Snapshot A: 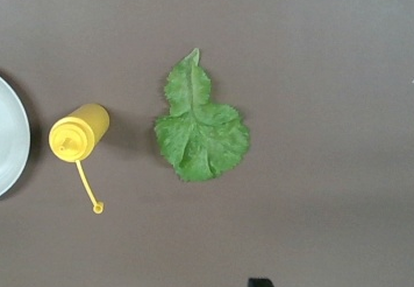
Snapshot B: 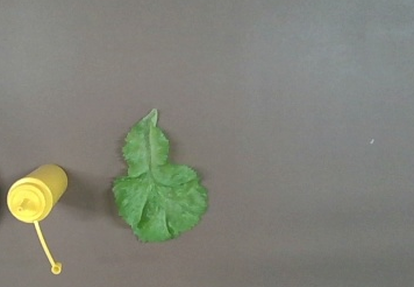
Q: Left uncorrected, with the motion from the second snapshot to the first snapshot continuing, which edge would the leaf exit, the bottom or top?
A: Top.
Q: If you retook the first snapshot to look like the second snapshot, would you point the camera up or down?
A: Up.
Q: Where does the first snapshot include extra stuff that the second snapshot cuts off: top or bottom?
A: Bottom.
